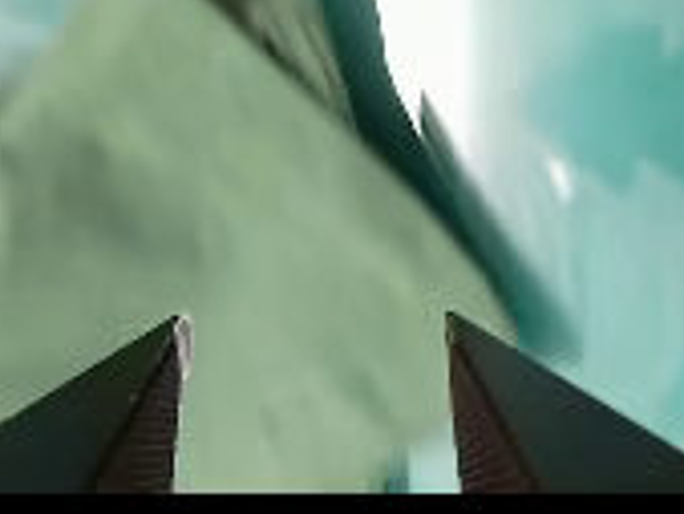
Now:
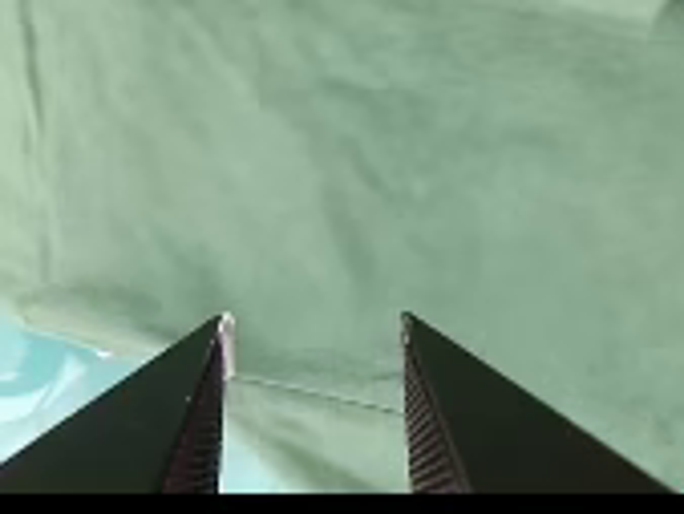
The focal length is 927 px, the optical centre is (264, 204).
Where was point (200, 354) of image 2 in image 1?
on the gripper
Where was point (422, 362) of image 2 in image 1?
on the gripper
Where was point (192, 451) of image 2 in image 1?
on the gripper
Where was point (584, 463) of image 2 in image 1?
on the gripper
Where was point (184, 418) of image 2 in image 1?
on the gripper
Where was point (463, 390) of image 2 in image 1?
on the gripper
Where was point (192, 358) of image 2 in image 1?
on the gripper
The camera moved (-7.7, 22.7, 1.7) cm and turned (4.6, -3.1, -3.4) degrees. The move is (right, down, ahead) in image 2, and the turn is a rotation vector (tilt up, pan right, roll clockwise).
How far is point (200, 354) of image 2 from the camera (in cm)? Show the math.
Match in image 1: it moves with the camera, so can't triangulate
Depth ≈ 14.7 cm
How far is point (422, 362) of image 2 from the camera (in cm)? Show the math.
Match in image 1: it moves with the camera, so can't triangulate
Depth ≈ 14.2 cm
